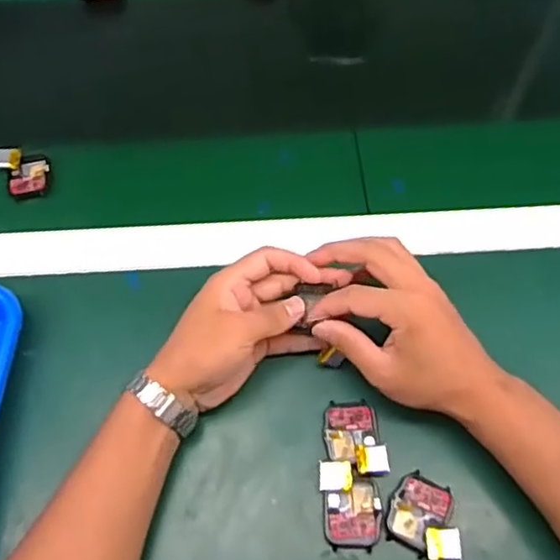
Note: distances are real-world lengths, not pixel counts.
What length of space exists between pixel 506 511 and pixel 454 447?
0.052m

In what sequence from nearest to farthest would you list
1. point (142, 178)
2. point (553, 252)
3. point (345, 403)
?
1. point (345, 403)
2. point (553, 252)
3. point (142, 178)

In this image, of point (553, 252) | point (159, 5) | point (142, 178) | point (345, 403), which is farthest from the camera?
point (159, 5)

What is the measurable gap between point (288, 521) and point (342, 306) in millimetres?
151

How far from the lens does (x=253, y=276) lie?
44.7 cm

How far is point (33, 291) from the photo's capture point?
50.2 cm

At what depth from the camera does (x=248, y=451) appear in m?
0.463

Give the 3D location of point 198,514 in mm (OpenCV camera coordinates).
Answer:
(-56, 159, 442)

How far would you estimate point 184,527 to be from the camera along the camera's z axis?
43.8 centimetres

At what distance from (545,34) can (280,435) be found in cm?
74.3

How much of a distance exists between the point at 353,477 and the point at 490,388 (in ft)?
0.365

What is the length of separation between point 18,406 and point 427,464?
0.985ft

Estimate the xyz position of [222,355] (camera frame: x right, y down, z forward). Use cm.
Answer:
(-3.7, 4.8, 41.1)

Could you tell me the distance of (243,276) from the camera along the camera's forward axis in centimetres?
44.6

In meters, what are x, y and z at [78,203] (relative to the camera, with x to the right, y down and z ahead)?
(-0.179, -0.068, 0.556)

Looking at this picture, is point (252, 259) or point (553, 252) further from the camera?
point (553, 252)

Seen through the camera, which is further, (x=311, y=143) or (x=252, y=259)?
(x=311, y=143)

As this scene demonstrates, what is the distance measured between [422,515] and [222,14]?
0.538m

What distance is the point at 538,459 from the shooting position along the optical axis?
1.301ft

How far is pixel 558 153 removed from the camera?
0.578 metres

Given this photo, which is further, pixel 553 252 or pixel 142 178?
pixel 142 178

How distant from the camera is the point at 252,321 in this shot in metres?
0.428

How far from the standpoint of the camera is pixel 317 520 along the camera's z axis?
44.3 cm
